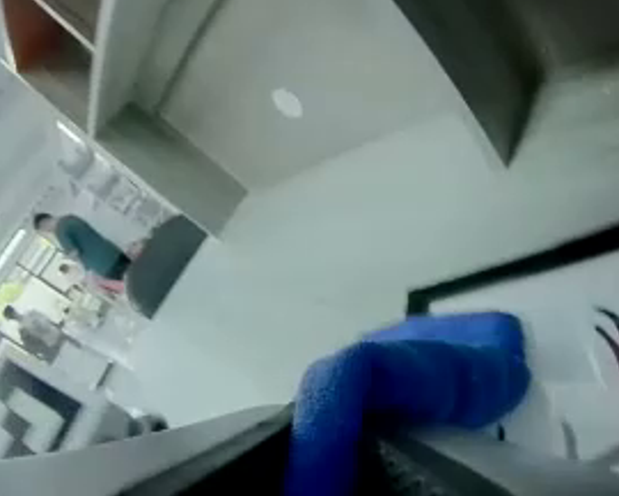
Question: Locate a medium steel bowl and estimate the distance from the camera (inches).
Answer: medium steel bowl not visible

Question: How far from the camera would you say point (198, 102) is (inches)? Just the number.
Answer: 22.6

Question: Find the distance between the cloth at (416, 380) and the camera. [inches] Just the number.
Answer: 3.9

